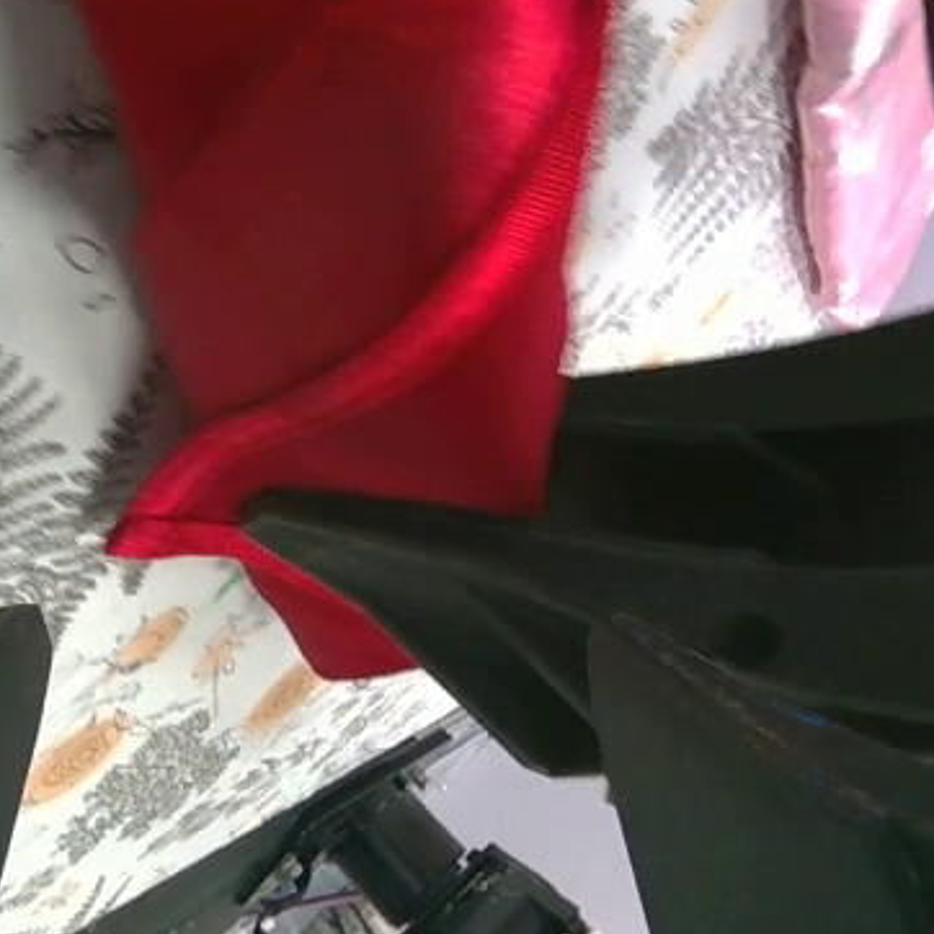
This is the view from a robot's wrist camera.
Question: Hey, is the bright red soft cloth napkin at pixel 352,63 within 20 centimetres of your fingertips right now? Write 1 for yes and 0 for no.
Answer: 1

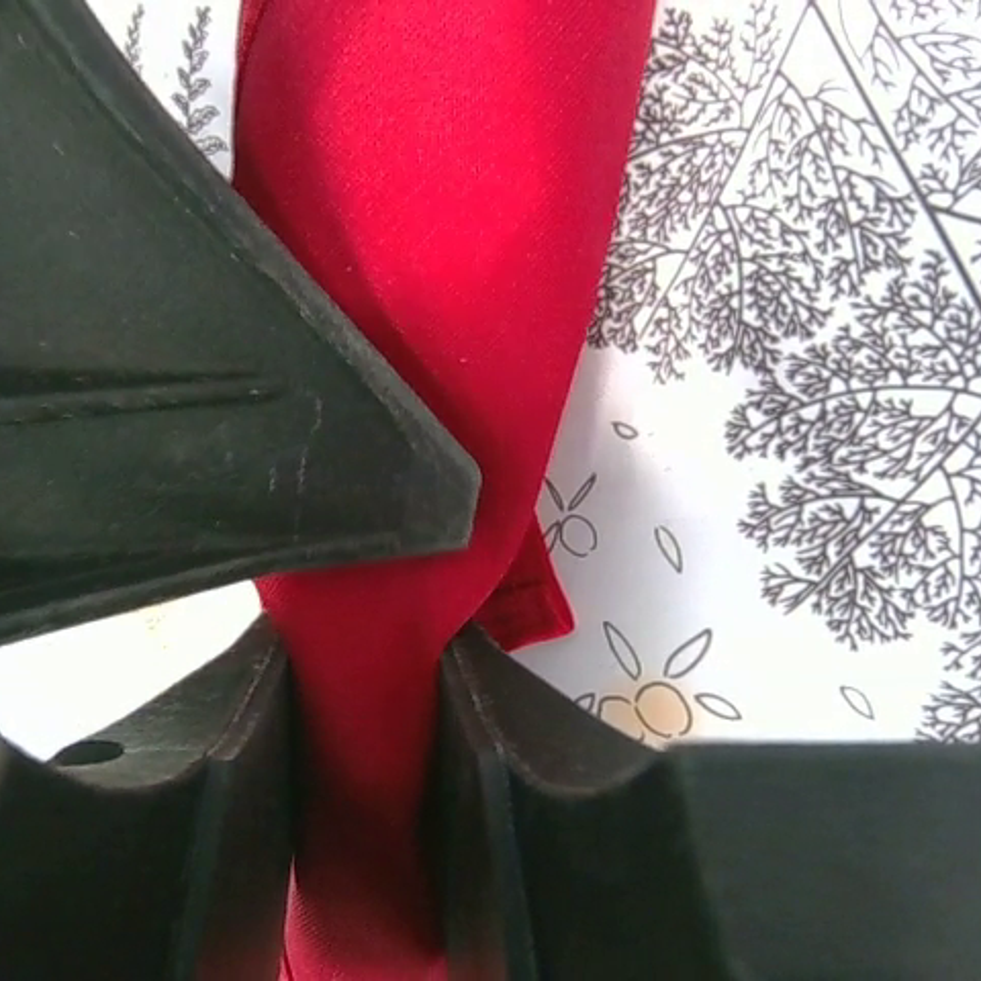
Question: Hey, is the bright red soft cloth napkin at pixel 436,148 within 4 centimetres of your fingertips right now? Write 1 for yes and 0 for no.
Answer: 0

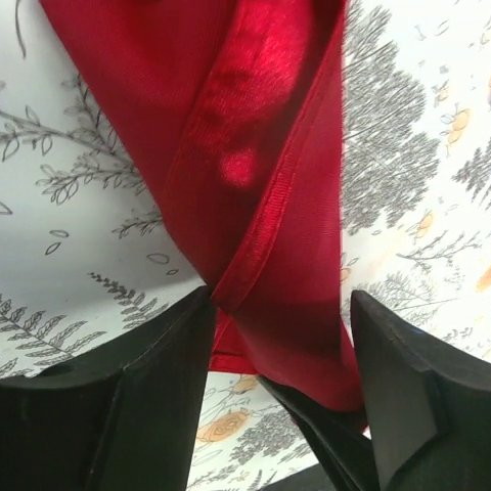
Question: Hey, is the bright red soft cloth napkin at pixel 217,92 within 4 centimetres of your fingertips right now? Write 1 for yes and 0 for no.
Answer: 0

